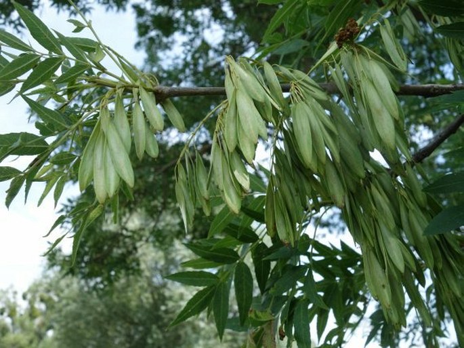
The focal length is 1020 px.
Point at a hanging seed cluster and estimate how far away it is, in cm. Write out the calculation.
Position in the image: (121, 138)
Endpoints: (82, 190), (154, 95)
Size in the image = √((154 − 82)² + (190 − 95)²) = 119 px
True size ≈ 6.7 cm
Distance = focal length × true size ÷ size in the image = 1020 × 6.7 ÷ 119 = 57.4 cm
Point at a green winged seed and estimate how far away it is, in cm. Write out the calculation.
Position in the image: (99, 169)
Endpoints: (99, 132), (99, 202)
Size in the image = 202 − 132 = 70 px
True size ≈ 3.8 cm
Distance = focal length × true size ÷ size in the image = 1020 × 3.8 ÷ 70 = 55.4 cm
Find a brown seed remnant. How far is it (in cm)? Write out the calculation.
Position in the image: (347, 32)
Endpoints: (336, 45), (356, 22)
Size in the image = √((356 − 336)² + (45 − 22)²) = 30 px
True size ≈ 1.9 cm
Distance = focal length × true size ÷ size in the image = 1020 × 1.9 ÷ 30 = 64.6 cm
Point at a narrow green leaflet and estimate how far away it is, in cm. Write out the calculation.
Position in the image: (243, 290)
Endpoints: (242, 262), (243, 323)
Size in the image = √((243 − 242)² + (323 − 262)²) = 61 px
True size ≈ 4.7 cm
Distance = focal length × true size ÷ size in the image = 1020 × 4.7 ÷ 61 = 78.6 cm
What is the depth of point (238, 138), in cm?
55.8
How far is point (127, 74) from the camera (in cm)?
61.9
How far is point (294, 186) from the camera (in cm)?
61.7
